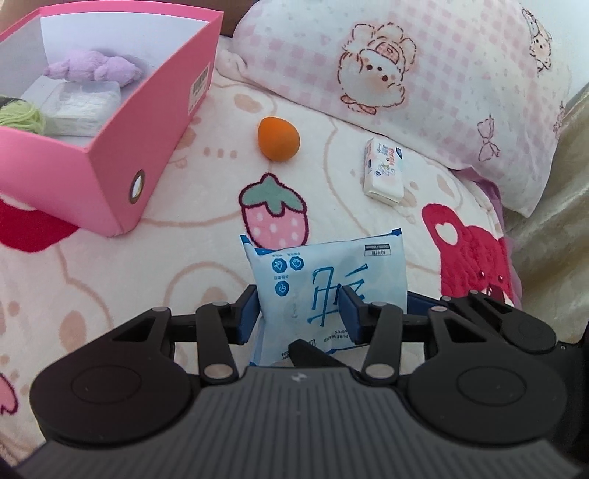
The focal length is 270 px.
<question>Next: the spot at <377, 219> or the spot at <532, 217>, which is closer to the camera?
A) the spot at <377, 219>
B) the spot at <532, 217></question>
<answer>A) the spot at <377, 219></answer>
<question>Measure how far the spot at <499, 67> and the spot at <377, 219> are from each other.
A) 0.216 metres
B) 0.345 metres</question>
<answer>B) 0.345 metres</answer>
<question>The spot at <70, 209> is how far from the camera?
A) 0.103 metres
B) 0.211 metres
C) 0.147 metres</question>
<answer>C) 0.147 metres</answer>
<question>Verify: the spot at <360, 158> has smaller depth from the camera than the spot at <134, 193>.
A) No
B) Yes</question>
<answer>A) No</answer>
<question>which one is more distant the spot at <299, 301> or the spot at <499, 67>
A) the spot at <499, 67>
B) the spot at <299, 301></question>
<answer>A) the spot at <499, 67></answer>
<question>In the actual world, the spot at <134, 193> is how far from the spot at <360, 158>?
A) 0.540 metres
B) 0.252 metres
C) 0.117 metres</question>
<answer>B) 0.252 metres</answer>
